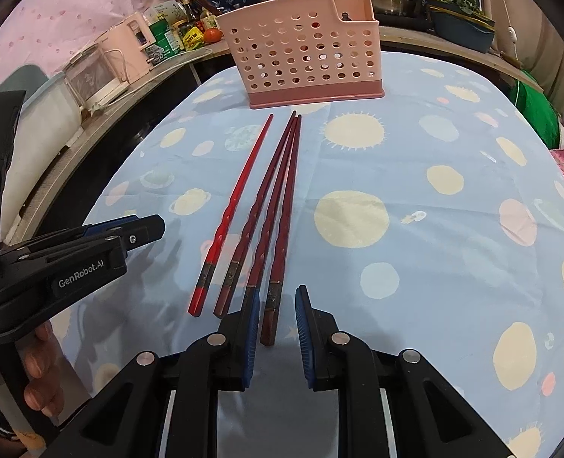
1. What depth does the camera see point x=129, y=157 at (inches)? Answer in a sentence.
Point x=129, y=157 sits 12.8 in from the camera.
2. What's the camera's distance to the holder at pixel x=309, y=56 (inches)? Answer in a sentence.
The range from the camera to the holder at pixel x=309, y=56 is 8.6 in.
3. From the camera's point of view, which is nearer: point x=284, y=354 or point x=348, y=204? Answer in a sentence.
Between point x=284, y=354 and point x=348, y=204, the one that comes first in depth is point x=284, y=354.
4. Find the depth of point x=306, y=324. Give it in inches. Answer in a sentence.
The z-distance from the camera to point x=306, y=324 is 3.5 in.
5. what is the distance from camera to point x=161, y=63 minus the distance to point x=297, y=350
Give it in inches. Answer in a sentence.
Relative to the camera, point x=161, y=63 is deeper than point x=297, y=350 by 18.6 in.
6. How far off is point x=127, y=105 from whoever took this picture (inches)? Answer in a sentence.
The range from the camera to point x=127, y=105 is 14.5 in.
